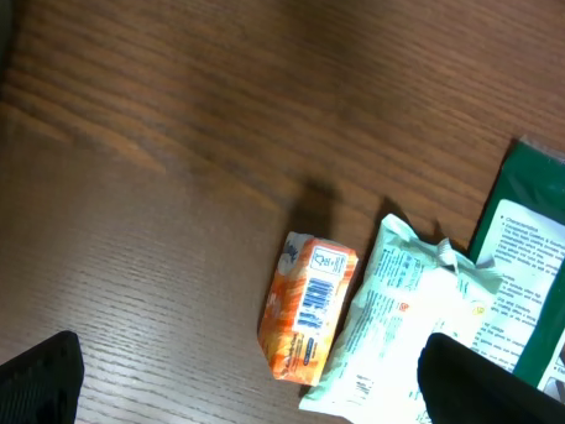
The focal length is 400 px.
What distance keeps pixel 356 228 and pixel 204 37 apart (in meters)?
0.15

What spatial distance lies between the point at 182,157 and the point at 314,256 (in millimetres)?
103

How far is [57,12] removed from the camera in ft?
0.75

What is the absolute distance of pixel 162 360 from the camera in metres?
0.24

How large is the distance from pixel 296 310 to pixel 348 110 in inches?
5.26

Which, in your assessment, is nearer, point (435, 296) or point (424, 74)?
point (435, 296)

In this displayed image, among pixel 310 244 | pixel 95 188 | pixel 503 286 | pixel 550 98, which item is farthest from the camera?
pixel 550 98

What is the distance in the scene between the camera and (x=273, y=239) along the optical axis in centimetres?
25.5

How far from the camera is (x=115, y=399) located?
23.8 cm

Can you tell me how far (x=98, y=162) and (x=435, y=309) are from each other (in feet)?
0.72

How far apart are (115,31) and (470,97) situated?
0.23 m

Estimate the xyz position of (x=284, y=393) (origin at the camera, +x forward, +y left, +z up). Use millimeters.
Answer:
(258, -1, -117)

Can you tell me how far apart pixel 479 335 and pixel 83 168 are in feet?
0.89

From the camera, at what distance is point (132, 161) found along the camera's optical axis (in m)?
0.24

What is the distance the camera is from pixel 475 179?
0.28 m

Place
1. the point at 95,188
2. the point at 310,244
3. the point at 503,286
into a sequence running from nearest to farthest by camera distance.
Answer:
1. the point at 310,244
2. the point at 95,188
3. the point at 503,286

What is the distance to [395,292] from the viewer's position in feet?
0.79

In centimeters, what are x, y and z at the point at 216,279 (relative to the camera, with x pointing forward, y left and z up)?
(24.9, 4.1, -4.3)

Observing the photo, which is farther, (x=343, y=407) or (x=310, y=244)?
(x=343, y=407)

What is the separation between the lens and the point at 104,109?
0.23 meters

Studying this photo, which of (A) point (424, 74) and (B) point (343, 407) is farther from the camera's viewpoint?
(A) point (424, 74)

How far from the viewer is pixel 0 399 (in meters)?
0.06

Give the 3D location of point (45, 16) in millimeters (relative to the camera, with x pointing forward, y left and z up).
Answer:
(227, 142, 117)
